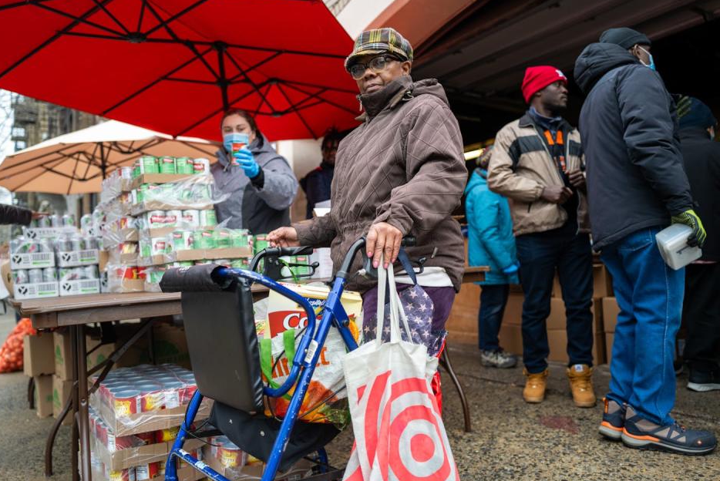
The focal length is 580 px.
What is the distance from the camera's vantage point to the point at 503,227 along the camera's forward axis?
5105 millimetres

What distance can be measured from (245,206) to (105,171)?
5706mm

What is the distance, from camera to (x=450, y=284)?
2.15 m

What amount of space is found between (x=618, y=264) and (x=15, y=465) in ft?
11.5

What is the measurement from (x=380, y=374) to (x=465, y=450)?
1605 millimetres

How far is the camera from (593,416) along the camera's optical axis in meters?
3.46

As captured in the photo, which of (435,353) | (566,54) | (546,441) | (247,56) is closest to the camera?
(435,353)

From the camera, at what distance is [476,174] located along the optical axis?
5371 millimetres

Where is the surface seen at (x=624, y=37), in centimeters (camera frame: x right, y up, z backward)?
(141, 109, -310)

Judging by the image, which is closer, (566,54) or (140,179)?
(140,179)

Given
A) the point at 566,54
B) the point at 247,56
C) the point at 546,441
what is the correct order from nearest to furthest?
the point at 546,441, the point at 247,56, the point at 566,54

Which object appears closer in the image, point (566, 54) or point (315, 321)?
point (315, 321)

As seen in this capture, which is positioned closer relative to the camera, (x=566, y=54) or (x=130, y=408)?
(x=130, y=408)

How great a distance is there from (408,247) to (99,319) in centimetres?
129

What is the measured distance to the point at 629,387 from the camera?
9.87ft

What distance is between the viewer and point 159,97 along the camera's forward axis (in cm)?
550

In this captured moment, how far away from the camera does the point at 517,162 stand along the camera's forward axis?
389cm

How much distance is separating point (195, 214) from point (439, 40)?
326 centimetres

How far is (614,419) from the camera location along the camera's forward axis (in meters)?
3.00

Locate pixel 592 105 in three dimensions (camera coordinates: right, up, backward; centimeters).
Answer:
(123, 71, -308)

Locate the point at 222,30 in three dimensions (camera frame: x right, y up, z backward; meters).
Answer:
(-1.03, 1.58, -4.37)

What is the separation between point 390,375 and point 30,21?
12.3 feet

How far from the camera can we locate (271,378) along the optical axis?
72.8 inches
